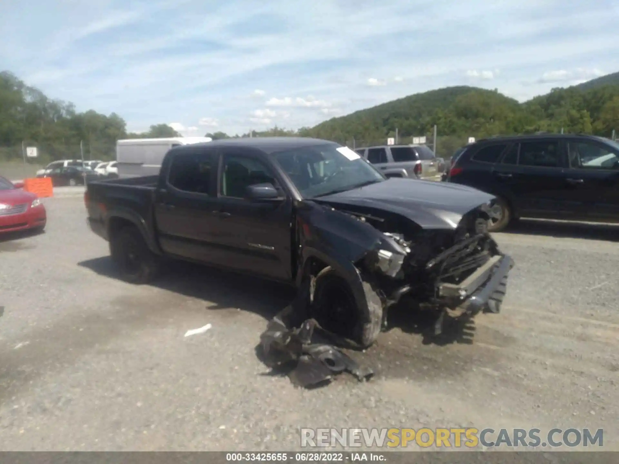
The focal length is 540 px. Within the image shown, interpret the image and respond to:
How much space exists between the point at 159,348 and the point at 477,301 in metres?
2.90

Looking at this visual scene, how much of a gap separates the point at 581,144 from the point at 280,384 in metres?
7.57

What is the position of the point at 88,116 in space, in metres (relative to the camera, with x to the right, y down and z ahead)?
(-27.95, -14.68, 67.94)

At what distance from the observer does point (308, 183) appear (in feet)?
17.8

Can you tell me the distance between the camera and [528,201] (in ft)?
31.5

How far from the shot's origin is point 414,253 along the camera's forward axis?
14.8 feet

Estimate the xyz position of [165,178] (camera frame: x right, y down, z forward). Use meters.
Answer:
(-1.77, -0.66, 6.56)

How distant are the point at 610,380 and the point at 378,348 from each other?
180 cm

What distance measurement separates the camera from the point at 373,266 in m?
4.36

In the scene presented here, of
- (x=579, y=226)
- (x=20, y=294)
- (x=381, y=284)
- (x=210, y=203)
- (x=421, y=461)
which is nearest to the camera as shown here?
(x=421, y=461)

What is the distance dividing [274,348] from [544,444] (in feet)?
6.90

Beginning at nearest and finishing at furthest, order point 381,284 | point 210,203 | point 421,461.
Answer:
point 421,461, point 381,284, point 210,203

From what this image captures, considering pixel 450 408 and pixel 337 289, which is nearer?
pixel 450 408

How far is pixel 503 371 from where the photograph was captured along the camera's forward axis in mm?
4238

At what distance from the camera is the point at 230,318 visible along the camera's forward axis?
18.7 feet

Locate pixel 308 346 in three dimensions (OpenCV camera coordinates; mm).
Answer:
(-9, 927, 4324)

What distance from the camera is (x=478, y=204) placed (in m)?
4.77

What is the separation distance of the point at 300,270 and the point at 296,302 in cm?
31

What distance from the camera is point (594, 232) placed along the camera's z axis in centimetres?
966

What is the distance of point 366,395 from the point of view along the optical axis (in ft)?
13.0

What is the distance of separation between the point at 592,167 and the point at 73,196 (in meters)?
19.2

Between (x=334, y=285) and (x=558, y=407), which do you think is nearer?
(x=558, y=407)
